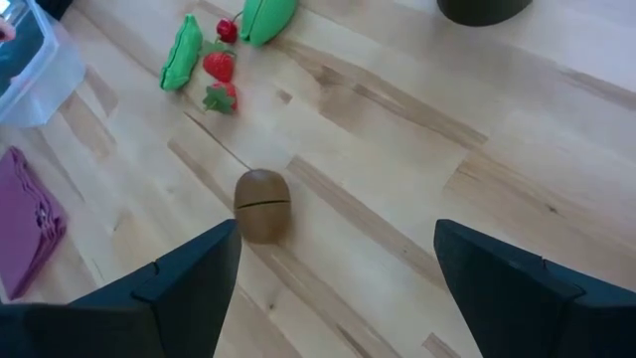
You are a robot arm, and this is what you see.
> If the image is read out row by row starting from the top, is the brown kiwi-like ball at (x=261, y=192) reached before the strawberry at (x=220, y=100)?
No.
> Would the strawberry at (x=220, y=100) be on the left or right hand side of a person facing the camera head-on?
Right.
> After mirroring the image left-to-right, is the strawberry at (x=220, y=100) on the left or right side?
Right.
